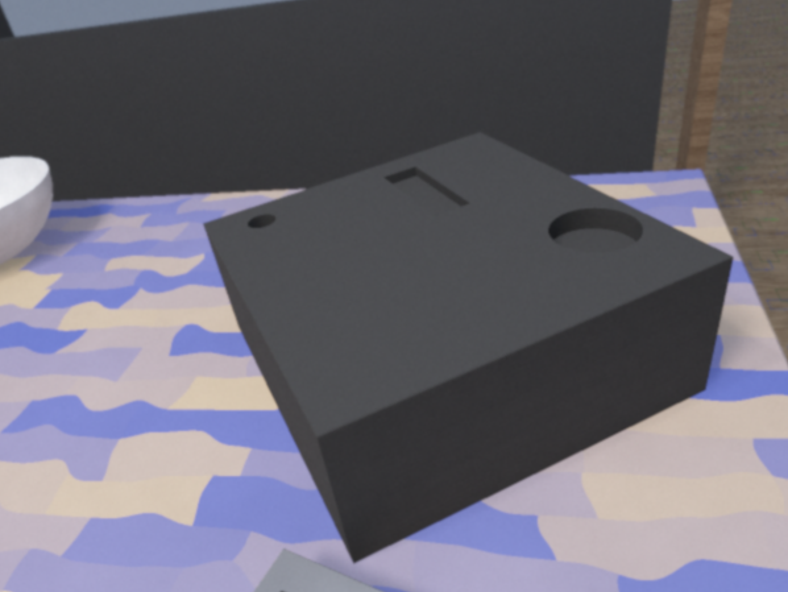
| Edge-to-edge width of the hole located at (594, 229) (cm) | 4 cm |
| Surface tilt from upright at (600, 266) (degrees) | 90 deg |
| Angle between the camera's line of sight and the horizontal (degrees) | 34 deg |
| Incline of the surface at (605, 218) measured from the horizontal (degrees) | 90 deg |
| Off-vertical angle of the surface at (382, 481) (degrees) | 0 deg |
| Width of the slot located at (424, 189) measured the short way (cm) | 2 cm |
